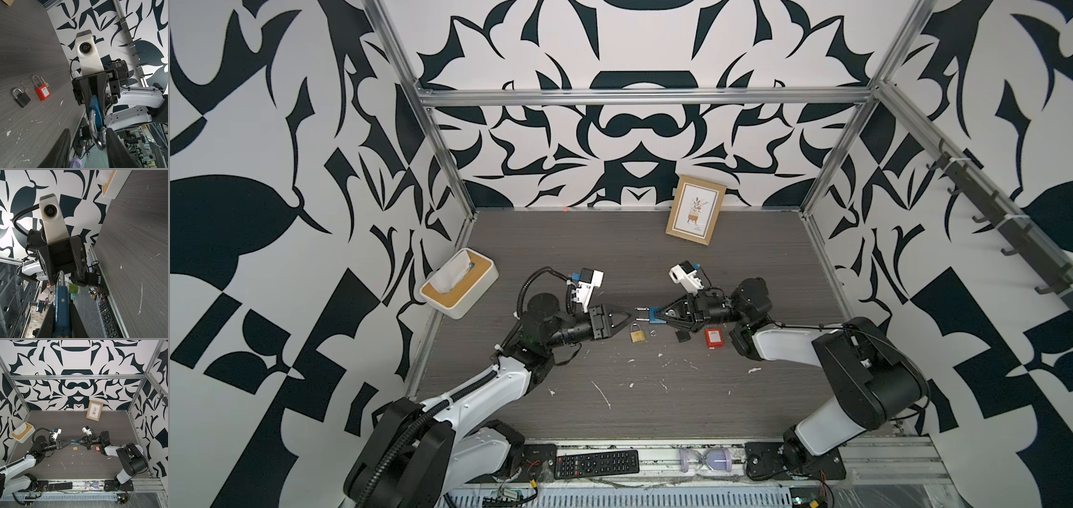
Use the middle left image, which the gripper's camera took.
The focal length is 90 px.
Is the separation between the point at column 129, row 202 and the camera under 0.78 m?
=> yes
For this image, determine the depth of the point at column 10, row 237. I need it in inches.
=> roughly 24.4 in
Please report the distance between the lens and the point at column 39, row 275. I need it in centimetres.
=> roughly 44.5 cm
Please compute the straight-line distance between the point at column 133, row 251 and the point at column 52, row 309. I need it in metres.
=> roughly 0.324 m
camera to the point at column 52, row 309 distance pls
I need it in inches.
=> roughly 2.9 in
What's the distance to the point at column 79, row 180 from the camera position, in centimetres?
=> roughly 55.5 cm
